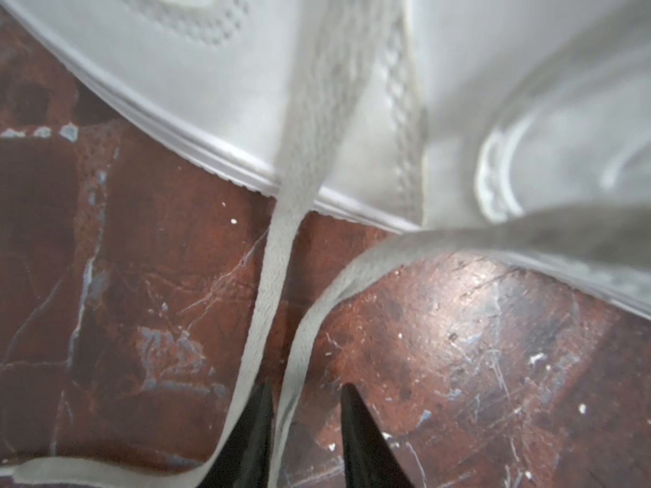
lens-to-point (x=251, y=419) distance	2.9 inches
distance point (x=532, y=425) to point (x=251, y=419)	4.1 inches
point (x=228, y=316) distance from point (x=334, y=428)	2.2 inches
